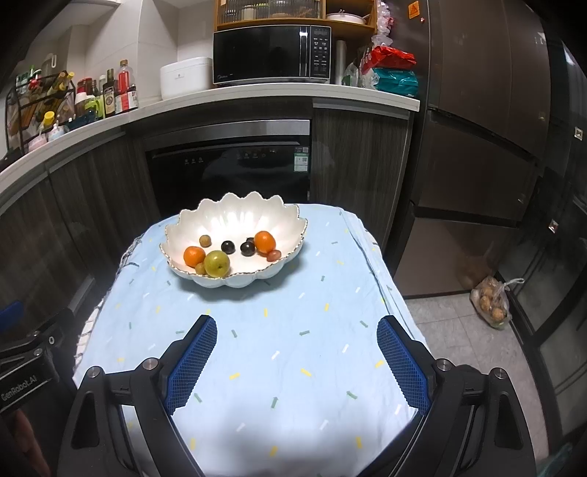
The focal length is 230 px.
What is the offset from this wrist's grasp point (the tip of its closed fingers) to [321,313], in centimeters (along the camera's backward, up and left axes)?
(-20.9, -5.7, -3.5)

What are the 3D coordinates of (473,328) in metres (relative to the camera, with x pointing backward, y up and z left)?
(-0.791, -0.363, -0.842)

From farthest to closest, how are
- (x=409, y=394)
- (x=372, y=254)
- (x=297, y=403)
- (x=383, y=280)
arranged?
(x=372, y=254) → (x=383, y=280) → (x=297, y=403) → (x=409, y=394)

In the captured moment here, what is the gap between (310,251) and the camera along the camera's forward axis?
0.459 meters

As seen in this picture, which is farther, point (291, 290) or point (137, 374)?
point (291, 290)

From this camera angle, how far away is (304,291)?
37.6 cm

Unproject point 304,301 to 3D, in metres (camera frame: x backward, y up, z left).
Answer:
(-0.360, -0.078, -0.011)

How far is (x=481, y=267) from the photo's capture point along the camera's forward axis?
83.1cm

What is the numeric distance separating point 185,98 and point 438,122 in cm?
75.2

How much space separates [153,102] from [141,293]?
89.6cm

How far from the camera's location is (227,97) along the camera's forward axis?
51.2 cm

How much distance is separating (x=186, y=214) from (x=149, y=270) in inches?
5.84

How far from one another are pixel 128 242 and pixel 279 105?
0.678 meters

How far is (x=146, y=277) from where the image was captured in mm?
385

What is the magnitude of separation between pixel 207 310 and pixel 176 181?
58.3 cm

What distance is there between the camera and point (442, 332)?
80.4cm

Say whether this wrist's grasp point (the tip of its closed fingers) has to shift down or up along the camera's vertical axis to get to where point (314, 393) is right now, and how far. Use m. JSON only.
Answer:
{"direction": "down", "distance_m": 0.136}

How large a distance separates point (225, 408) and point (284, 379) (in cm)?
8.6

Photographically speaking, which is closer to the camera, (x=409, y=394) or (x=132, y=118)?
(x=409, y=394)

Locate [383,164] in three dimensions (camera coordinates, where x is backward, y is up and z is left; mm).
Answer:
(-679, 298, -289)

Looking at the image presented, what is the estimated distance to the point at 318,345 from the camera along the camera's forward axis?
0.968 feet

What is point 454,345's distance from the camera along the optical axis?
74.4 centimetres

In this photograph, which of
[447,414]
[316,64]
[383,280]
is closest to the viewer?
[447,414]

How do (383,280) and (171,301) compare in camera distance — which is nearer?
(171,301)

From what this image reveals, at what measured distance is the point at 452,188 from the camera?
0.611 m

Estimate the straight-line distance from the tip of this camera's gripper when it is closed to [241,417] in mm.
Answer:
190

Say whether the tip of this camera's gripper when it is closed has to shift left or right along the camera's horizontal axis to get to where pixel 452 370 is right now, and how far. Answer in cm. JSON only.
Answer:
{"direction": "right", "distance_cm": 5.7}
